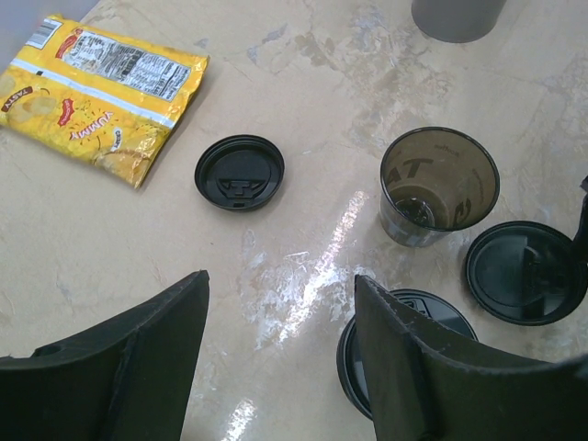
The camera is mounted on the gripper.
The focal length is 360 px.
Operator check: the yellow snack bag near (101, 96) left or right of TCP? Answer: Left.
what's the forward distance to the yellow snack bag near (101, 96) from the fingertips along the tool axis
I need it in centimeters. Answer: 30 centimeters.
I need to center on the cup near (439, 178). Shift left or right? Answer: Right.
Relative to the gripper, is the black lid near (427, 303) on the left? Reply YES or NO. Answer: NO.
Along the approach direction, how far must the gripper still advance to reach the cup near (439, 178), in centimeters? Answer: 17 centimeters.
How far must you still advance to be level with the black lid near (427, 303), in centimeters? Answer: 3 centimeters.
